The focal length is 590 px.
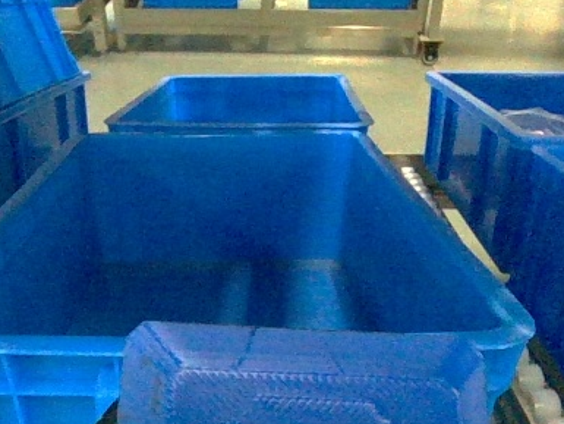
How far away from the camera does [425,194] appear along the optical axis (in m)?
1.02

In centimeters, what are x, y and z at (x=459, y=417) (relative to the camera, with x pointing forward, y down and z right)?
(6.1, 2.1, 1.8)

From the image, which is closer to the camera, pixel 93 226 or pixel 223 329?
pixel 223 329

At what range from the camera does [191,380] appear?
0.194 feet

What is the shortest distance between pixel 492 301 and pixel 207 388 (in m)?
0.29

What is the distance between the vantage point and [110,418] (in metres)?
0.08

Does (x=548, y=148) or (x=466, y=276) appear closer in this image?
(x=466, y=276)

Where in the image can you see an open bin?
(220, 239)

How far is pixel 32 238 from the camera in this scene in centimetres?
46.0

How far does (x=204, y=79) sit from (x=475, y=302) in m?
0.85

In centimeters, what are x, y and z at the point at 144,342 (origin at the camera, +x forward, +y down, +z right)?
(6.5, 1.5, -1.6)

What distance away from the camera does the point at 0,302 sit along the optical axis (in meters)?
0.39

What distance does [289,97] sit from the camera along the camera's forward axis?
3.585 feet

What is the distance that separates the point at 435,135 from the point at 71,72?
63.5 centimetres

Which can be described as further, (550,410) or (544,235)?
(544,235)

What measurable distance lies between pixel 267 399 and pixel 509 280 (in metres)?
0.67

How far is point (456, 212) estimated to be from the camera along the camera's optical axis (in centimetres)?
92.0

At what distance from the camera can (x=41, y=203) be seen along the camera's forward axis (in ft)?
1.60
